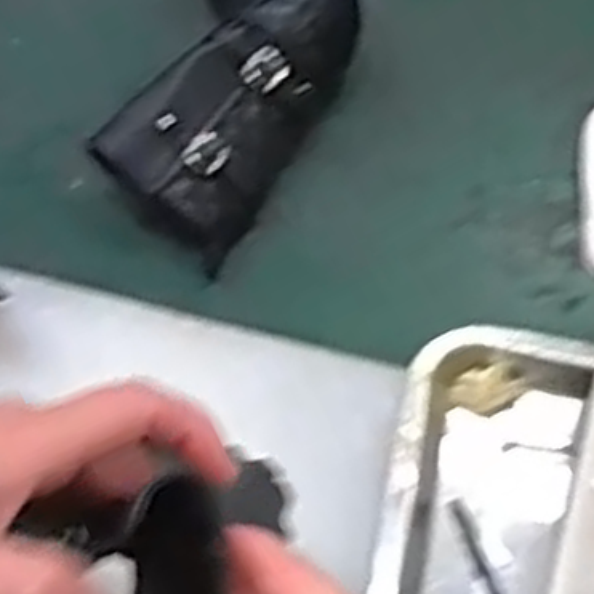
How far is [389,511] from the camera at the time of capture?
0.57 m

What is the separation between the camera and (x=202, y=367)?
615 millimetres

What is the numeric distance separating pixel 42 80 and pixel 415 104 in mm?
245

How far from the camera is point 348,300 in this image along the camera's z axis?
2.273 feet

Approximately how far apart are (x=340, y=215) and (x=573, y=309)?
0.496 ft

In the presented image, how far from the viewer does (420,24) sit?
0.82 metres

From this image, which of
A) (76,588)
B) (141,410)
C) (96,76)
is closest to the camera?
(76,588)

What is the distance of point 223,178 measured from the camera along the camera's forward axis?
27.35 inches

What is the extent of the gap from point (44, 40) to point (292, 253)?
0.769 ft

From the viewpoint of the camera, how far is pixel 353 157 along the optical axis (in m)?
0.75

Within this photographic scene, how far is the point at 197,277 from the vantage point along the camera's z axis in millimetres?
693

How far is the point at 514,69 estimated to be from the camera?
0.82 metres

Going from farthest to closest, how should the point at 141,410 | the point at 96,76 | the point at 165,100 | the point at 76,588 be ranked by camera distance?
the point at 96,76
the point at 165,100
the point at 141,410
the point at 76,588

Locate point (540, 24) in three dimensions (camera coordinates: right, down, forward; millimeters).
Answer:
(174, -194, 851)

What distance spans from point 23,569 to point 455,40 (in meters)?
0.61

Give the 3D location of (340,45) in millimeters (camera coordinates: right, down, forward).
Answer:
(27, -155, 733)

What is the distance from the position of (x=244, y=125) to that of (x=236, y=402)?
0.620 feet

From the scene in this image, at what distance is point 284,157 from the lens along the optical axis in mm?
729

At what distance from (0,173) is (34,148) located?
27mm

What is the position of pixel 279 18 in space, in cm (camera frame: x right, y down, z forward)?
(-1.1, -16.8, 71.6)

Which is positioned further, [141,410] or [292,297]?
[292,297]

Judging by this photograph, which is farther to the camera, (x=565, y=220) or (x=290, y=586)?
(x=565, y=220)

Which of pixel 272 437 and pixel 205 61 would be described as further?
pixel 205 61
